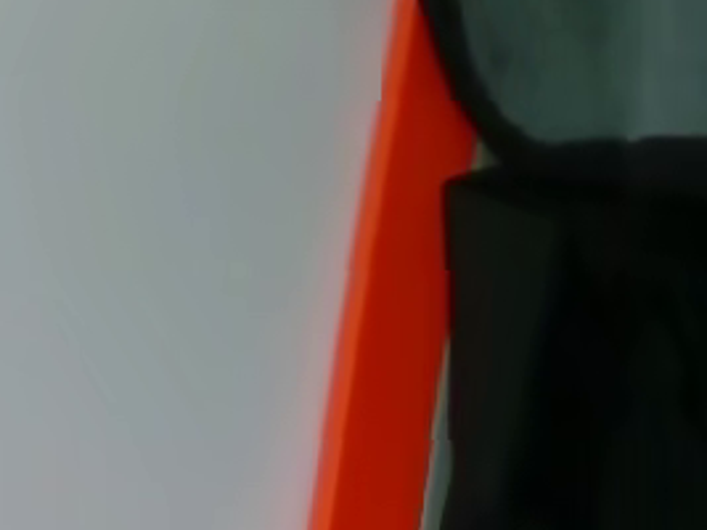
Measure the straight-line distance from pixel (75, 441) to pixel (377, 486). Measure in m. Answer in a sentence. I get 0.064 m.
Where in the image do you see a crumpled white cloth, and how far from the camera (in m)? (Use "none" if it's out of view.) none
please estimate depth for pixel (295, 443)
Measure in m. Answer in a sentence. That's 0.330 m.
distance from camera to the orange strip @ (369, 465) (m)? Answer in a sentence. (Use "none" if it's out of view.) Its depth is about 0.333 m.
